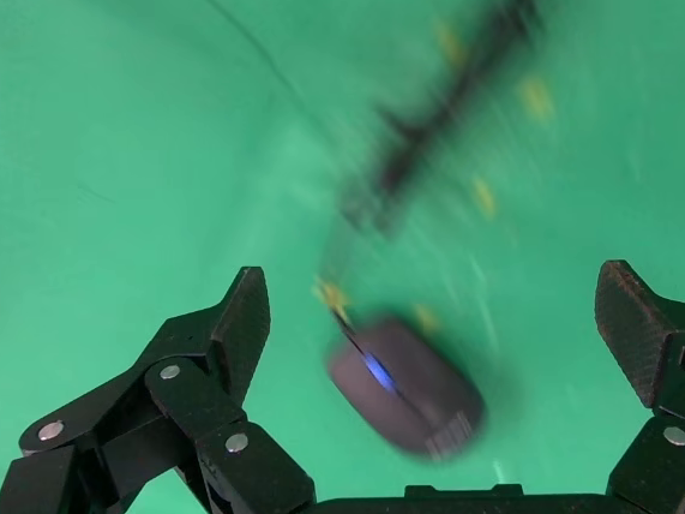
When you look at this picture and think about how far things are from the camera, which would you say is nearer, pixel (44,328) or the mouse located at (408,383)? Pixel (44,328).
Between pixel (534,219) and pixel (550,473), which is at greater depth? Pixel (550,473).
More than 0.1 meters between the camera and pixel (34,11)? Yes.
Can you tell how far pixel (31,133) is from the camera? 0.236 meters.
